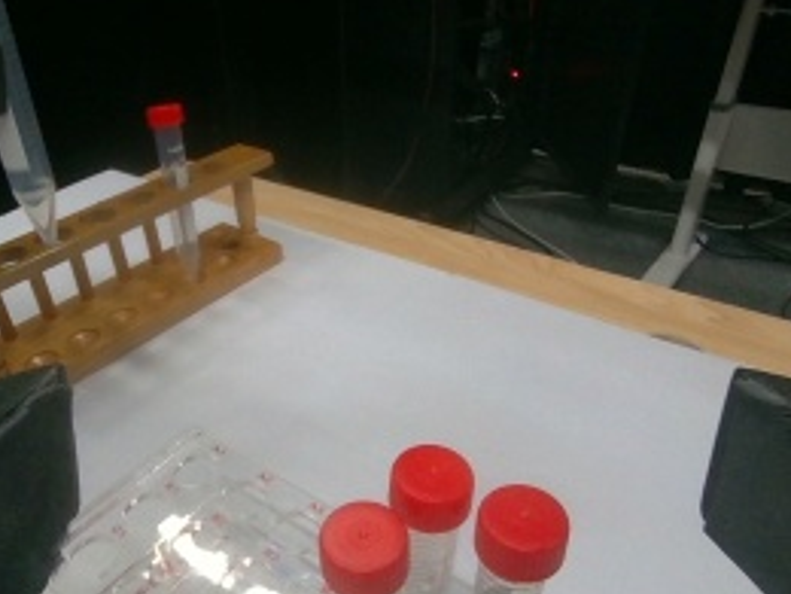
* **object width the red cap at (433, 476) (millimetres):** 20
